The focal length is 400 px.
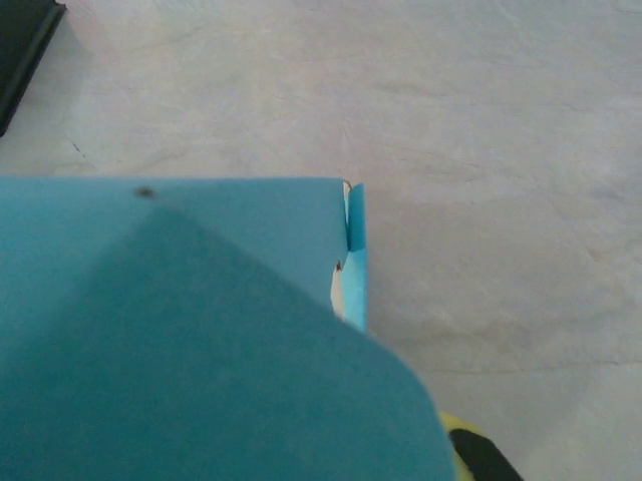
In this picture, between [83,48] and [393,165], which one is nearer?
[393,165]

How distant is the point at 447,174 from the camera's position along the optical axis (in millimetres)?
187

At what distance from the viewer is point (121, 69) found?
27.7 cm

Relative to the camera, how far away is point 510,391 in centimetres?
13.0

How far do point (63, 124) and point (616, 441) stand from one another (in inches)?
12.21

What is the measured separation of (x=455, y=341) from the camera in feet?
0.464

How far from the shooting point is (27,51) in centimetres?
28.8

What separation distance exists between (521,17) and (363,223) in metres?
0.205

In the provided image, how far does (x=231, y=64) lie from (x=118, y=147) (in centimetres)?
9.5

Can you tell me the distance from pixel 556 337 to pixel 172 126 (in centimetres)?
21.9

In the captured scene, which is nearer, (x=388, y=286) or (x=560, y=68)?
(x=388, y=286)

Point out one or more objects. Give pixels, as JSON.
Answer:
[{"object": "cardboard", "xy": [172, 332]}]

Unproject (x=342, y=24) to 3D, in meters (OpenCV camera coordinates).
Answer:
(0.019, -0.155, 0.279)

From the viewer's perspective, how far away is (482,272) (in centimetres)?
15.6

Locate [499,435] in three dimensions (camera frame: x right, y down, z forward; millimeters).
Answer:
(57, 61, 123)

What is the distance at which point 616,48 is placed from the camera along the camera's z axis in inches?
9.05

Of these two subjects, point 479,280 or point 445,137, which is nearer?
point 479,280

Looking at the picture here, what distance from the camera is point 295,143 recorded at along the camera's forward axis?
0.693ft
